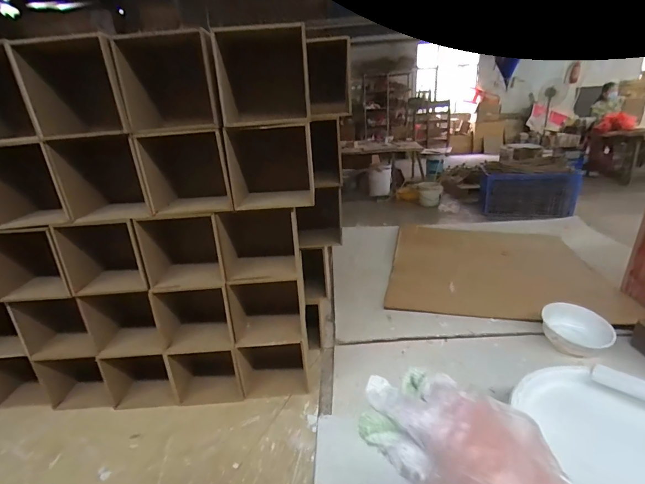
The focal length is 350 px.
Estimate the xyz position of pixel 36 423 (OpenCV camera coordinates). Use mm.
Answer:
(-482, 306, 590)

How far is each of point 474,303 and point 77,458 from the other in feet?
2.662

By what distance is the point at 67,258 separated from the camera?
0.555 metres

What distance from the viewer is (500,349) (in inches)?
26.29

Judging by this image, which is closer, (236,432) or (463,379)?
(236,432)

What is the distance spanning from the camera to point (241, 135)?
20.88 inches

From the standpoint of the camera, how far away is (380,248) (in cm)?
115.2

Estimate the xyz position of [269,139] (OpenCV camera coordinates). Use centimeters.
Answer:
(-9.0, -17.3, 59.3)

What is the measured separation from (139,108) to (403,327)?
0.620 meters

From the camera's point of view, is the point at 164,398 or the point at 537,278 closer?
the point at 164,398

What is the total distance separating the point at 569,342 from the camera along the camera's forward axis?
64.0 centimetres

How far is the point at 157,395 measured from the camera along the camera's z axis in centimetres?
60.3

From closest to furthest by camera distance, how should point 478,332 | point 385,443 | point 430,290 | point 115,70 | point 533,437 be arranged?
1. point 533,437
2. point 385,443
3. point 115,70
4. point 478,332
5. point 430,290

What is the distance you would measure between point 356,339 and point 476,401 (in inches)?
20.02

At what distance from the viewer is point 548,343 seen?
661mm

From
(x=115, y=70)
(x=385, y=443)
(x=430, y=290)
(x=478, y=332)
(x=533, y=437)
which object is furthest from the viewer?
(x=430, y=290)

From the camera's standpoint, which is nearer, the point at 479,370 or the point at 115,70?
the point at 115,70

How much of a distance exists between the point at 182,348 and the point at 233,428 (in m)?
0.150

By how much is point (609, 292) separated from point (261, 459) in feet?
2.813

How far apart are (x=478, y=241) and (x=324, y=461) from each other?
95.0cm

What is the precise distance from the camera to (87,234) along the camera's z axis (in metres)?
0.547

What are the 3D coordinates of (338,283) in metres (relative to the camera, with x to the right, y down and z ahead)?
(0.042, 0.114, 0.954)

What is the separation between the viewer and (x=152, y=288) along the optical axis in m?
0.525
